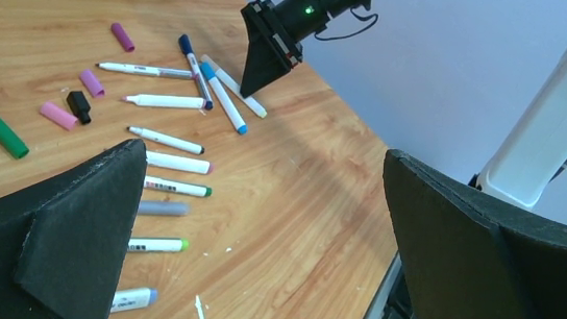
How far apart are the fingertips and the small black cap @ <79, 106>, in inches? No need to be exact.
11

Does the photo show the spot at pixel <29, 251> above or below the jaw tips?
below

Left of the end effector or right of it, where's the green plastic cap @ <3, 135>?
left

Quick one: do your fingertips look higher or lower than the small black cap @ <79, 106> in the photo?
lower

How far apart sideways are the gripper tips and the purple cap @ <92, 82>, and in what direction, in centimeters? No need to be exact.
left: 18

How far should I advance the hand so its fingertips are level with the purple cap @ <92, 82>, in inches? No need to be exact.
8

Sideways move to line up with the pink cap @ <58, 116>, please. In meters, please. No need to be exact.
left: 0.18

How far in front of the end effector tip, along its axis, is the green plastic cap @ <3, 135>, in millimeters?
95

